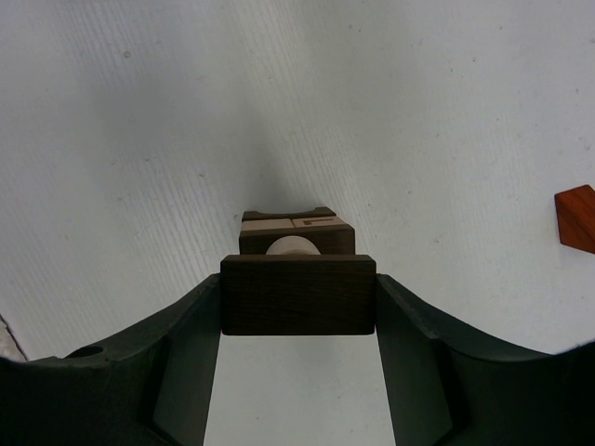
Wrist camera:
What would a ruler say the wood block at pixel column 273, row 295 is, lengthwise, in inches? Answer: around 2.2in
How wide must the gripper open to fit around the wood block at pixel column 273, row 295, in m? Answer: About 0.029m across.
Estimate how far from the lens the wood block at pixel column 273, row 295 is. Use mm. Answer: 134mm or so.
